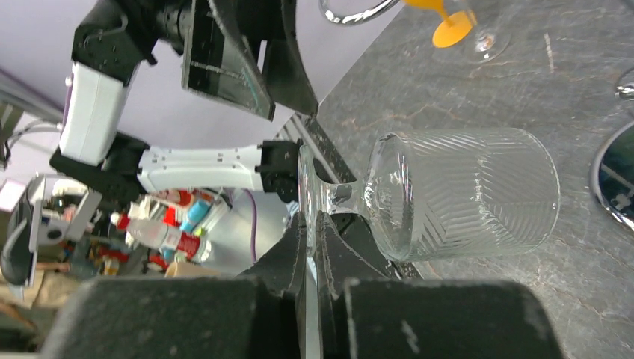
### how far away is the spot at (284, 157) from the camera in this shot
Approximately 0.517 metres.

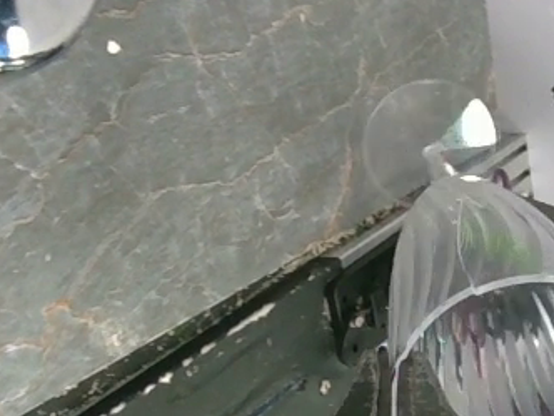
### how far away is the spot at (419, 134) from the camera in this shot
Approximately 0.624 metres.

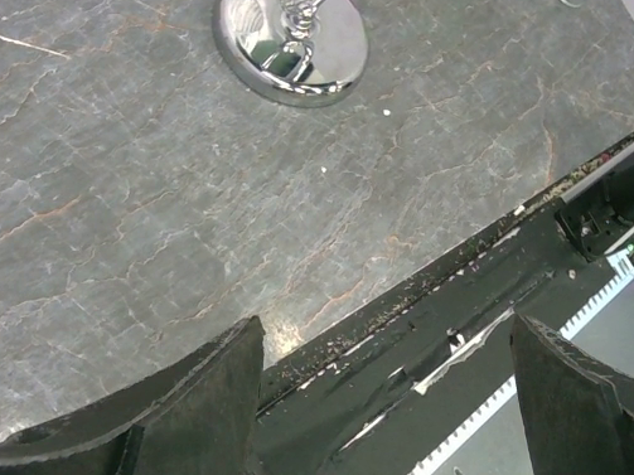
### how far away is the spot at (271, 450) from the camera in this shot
Approximately 0.418 metres.

